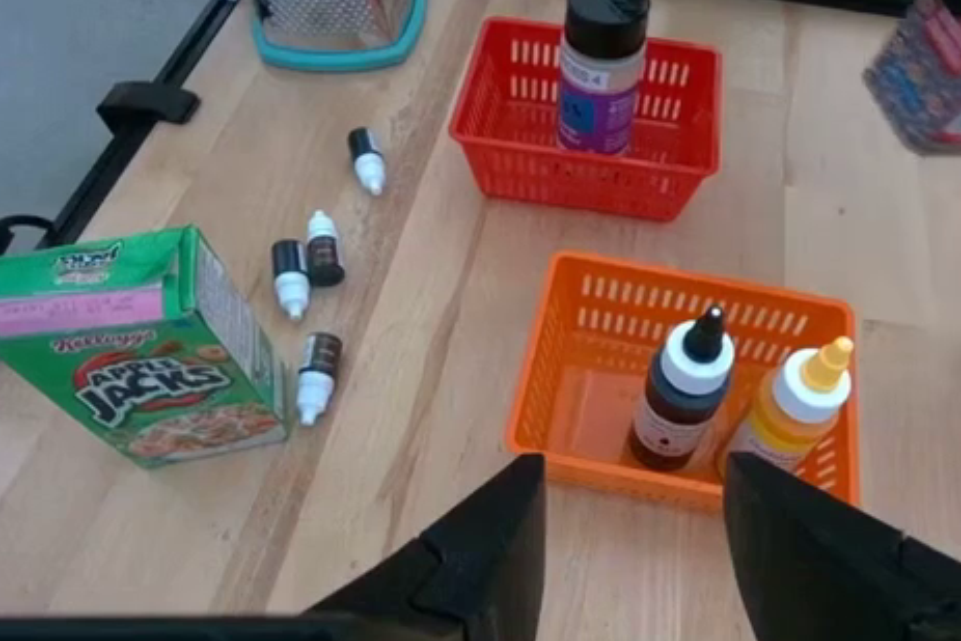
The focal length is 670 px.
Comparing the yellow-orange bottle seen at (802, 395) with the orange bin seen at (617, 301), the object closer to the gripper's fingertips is the yellow-orange bottle.
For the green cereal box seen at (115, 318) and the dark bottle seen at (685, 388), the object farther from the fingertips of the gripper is the green cereal box.
